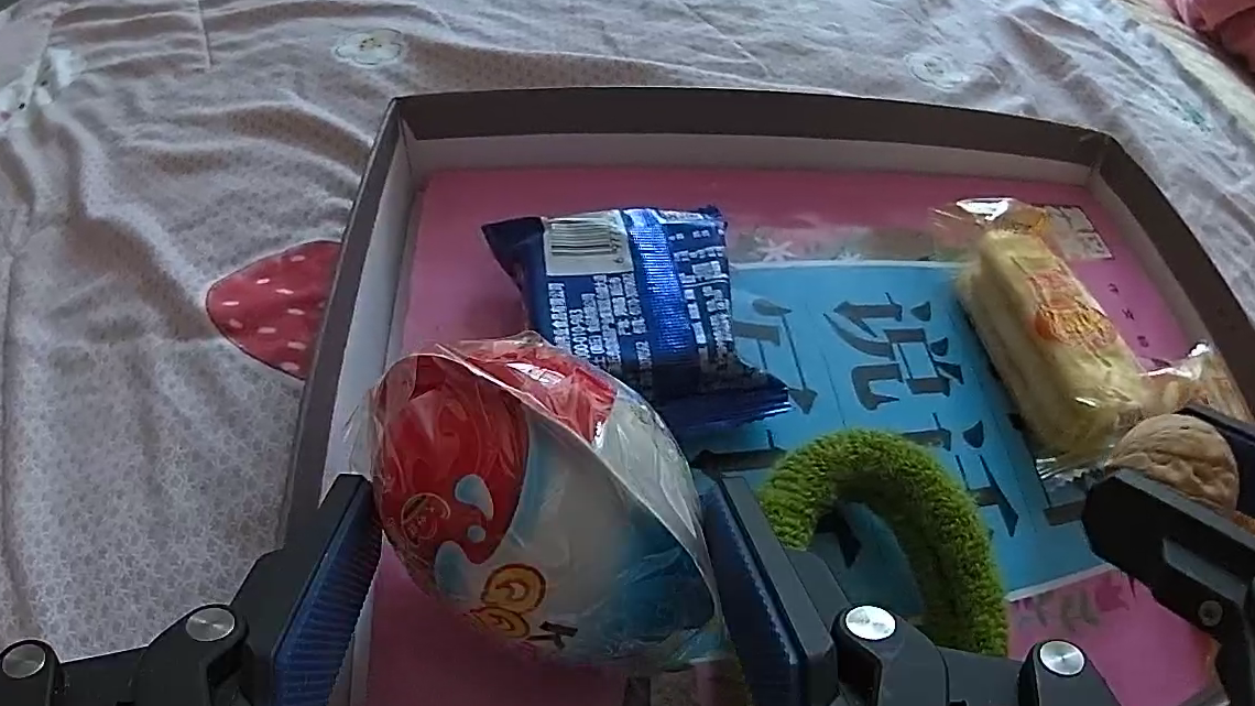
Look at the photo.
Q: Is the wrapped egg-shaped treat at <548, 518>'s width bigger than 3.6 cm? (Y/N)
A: Y
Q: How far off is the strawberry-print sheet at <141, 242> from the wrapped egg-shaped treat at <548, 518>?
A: about 19.4 cm
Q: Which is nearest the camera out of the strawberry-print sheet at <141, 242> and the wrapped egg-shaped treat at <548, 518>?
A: the wrapped egg-shaped treat
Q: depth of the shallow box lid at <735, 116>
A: about 22.5 cm
